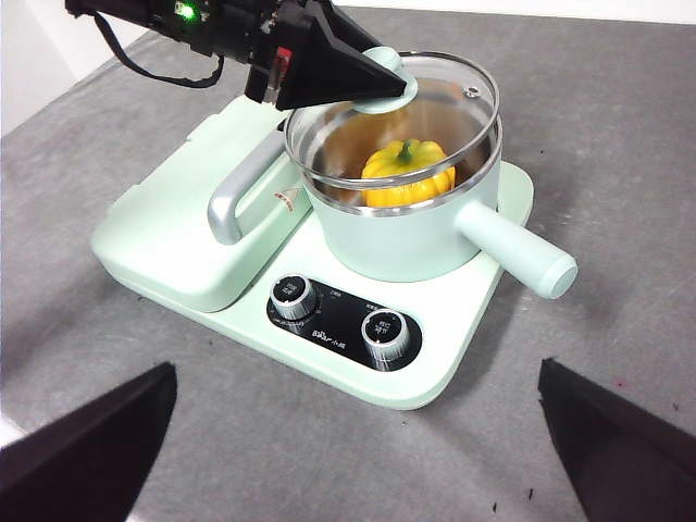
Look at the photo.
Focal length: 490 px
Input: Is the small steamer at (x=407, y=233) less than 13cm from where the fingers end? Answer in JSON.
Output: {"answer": false}
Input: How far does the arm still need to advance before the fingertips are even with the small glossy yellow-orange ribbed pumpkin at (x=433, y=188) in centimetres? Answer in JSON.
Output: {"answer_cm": 22.9}
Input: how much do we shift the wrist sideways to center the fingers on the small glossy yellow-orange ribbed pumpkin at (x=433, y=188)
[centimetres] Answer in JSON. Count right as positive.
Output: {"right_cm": 5.2}
